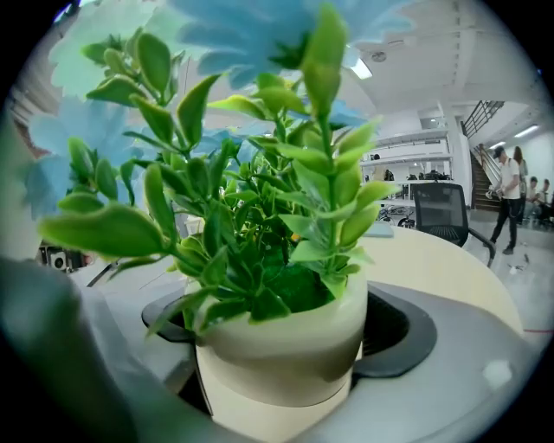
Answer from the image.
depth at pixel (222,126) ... 2838 mm.
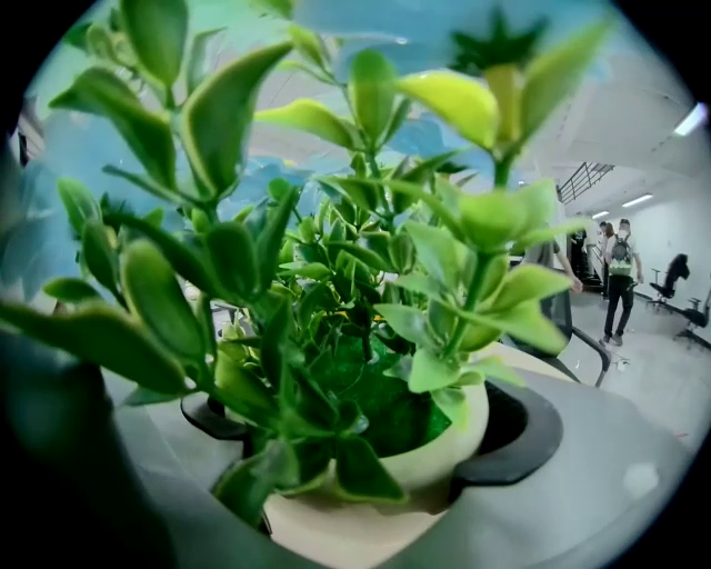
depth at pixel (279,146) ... 2047 mm.
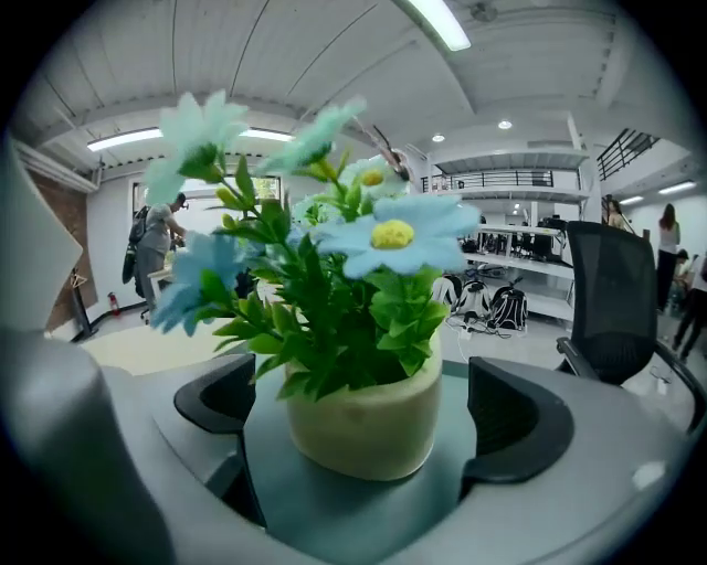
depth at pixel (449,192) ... 1777 mm.
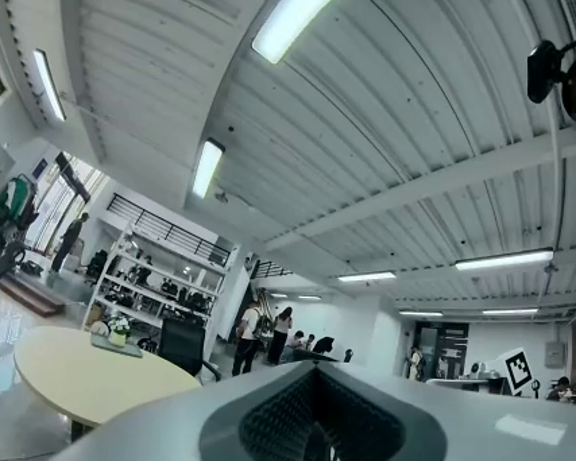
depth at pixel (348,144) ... 1813 mm.
